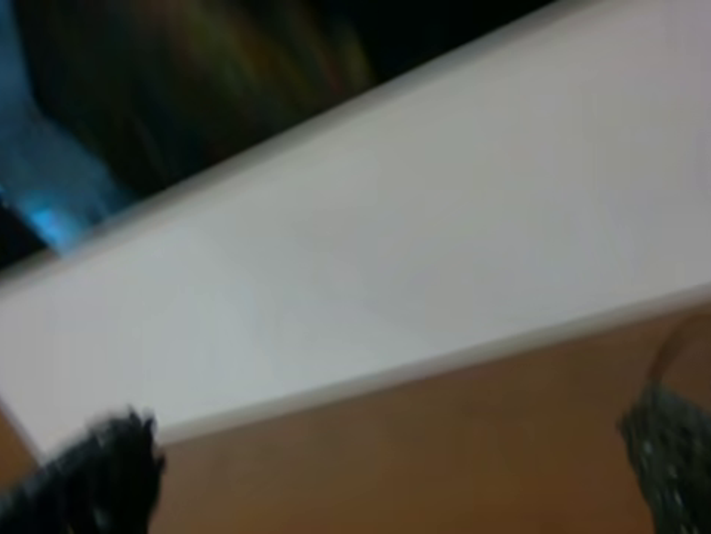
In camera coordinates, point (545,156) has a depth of 55.4 cm.
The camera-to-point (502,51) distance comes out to 53.1 cm.
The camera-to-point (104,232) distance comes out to 82.5 cm.
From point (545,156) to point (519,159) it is 3.0 cm.
